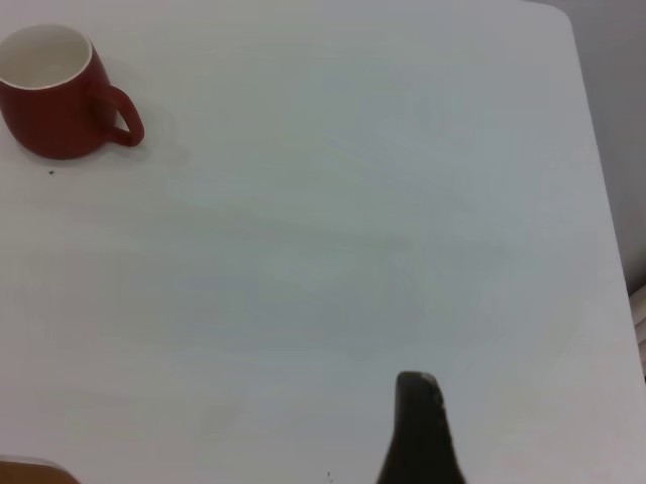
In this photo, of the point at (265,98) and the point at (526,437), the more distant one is the point at (265,98).
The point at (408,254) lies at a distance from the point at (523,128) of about 0.191m.
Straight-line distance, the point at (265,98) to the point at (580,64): 0.378m.
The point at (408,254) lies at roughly 0.523m from the camera.
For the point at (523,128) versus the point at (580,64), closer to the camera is the point at (523,128).
